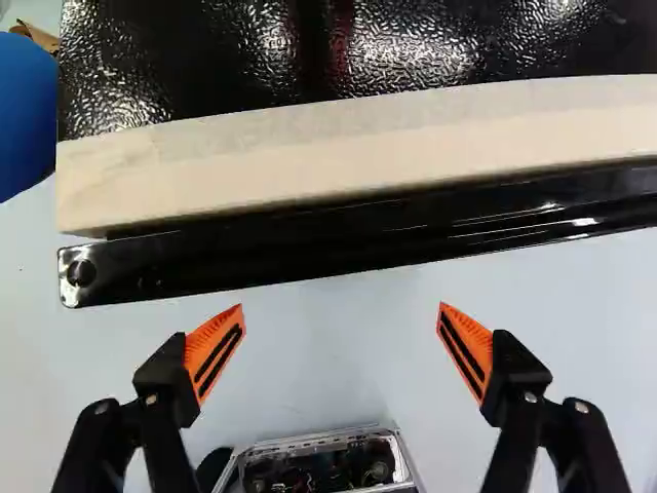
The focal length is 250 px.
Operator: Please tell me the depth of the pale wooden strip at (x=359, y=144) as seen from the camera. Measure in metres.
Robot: 0.128 metres.
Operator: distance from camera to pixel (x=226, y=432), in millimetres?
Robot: 867 millimetres.
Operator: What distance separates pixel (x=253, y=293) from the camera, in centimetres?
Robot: 90.2 centimetres.
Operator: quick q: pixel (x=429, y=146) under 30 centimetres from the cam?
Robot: Yes.
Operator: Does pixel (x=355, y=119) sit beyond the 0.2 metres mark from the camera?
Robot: No.
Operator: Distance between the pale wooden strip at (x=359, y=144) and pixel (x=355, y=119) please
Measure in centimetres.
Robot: 1.4 centimetres.
